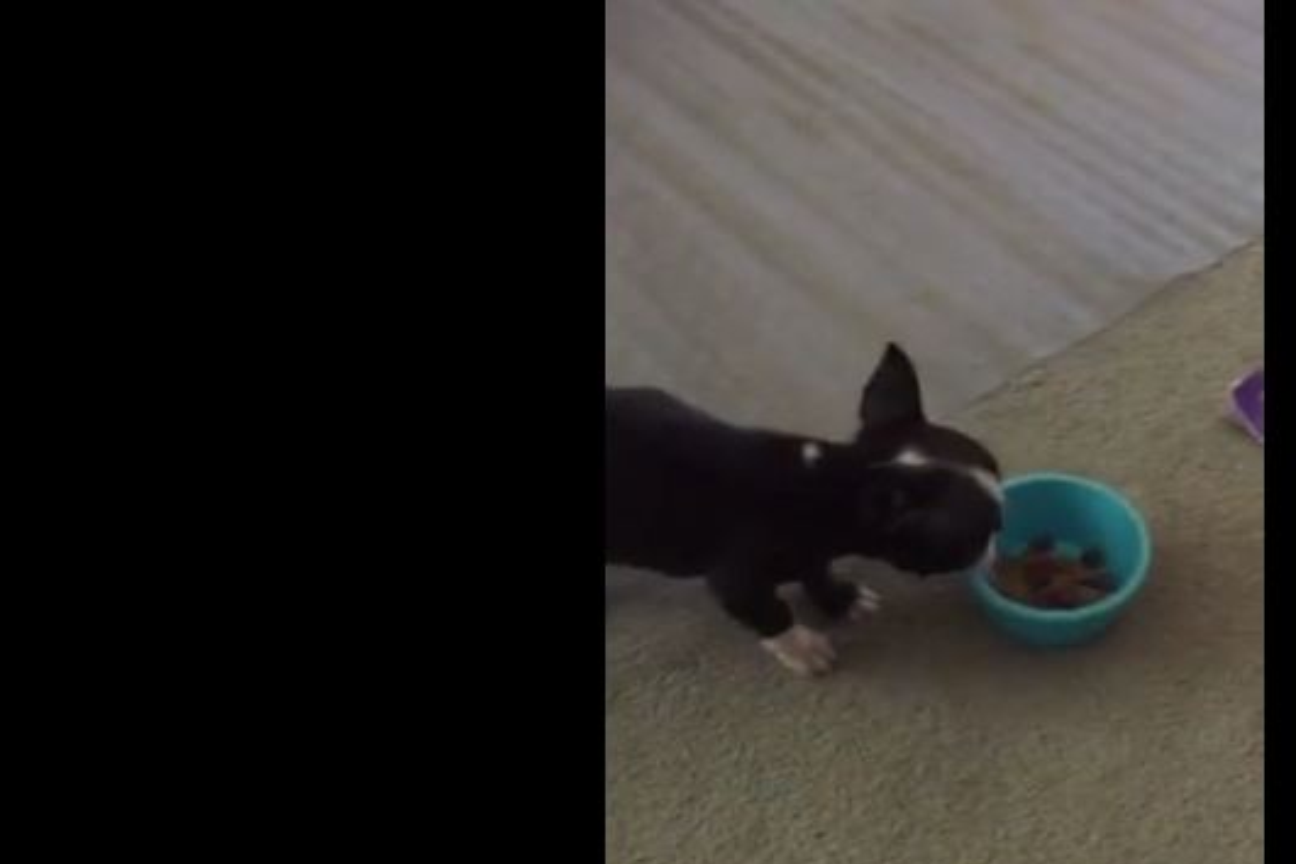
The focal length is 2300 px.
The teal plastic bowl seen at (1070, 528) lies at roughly 1.90 m from the camera.
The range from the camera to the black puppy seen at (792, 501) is 1.74 m.
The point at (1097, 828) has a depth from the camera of 1.69 m.
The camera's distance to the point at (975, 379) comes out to 2.00 m.
